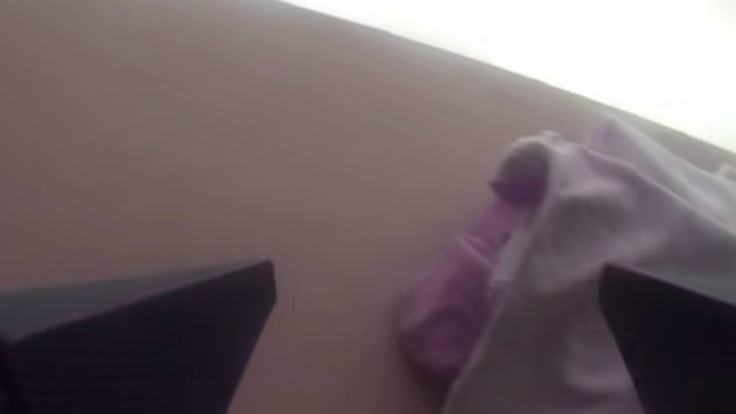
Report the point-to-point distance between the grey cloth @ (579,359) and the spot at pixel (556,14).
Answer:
It comes to 46.5 cm.
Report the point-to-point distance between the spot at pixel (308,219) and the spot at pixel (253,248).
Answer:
It comes to 4.7 cm.
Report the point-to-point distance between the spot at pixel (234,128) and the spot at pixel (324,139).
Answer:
It comes to 7.5 cm.
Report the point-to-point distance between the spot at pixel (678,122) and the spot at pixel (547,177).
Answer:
It comes to 52.1 cm.
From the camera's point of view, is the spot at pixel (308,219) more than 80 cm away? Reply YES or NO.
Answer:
NO
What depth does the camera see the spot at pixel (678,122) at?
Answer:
Approximately 64.7 cm.
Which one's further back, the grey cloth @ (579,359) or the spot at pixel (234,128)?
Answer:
The spot at pixel (234,128) is further away.
